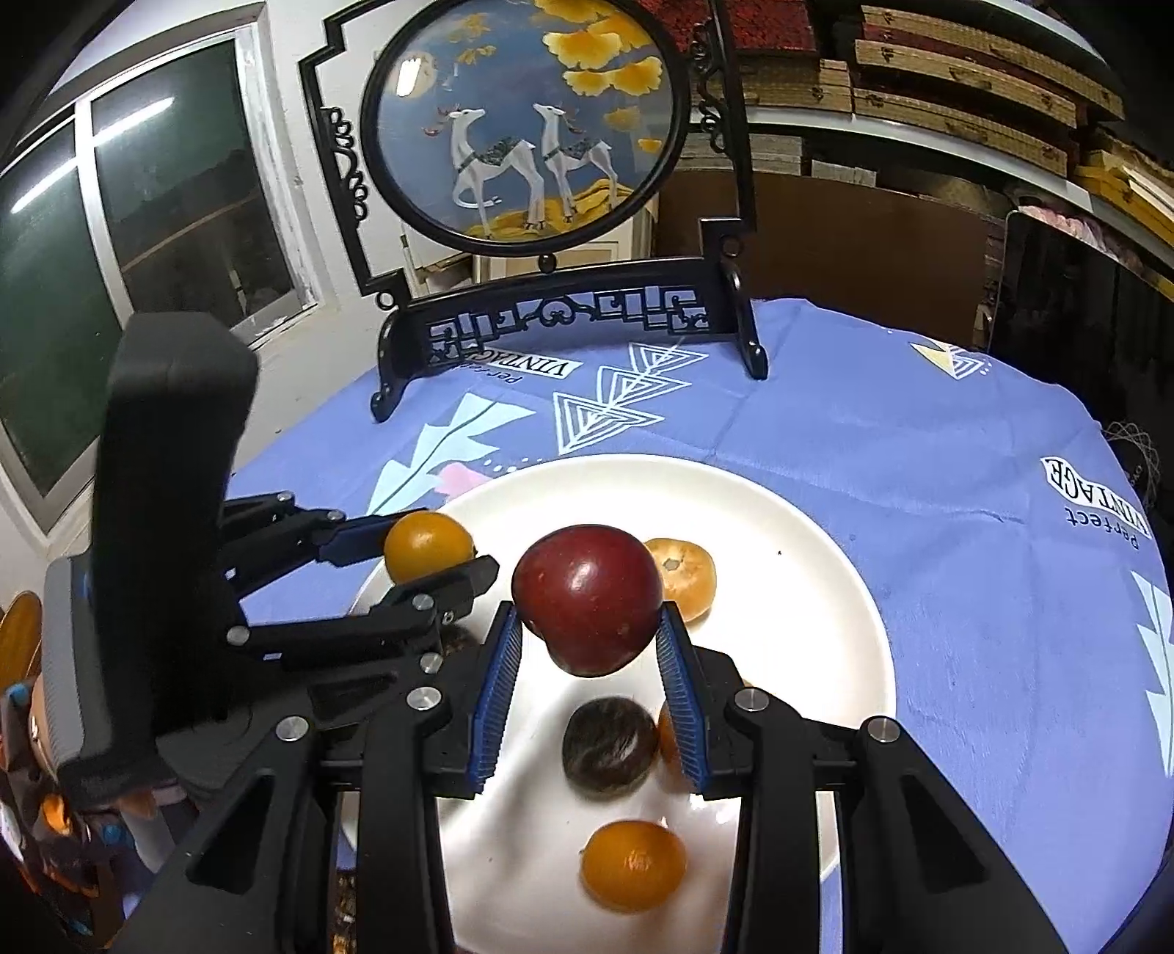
Scanning this photo from top to bottom, which of the dark red apple or the orange at (x=633, y=866) do you reach last?
the orange
Which of the dark red apple or the orange at (x=633, y=866) has the larger y coordinate if y increases upward in the image?
the dark red apple
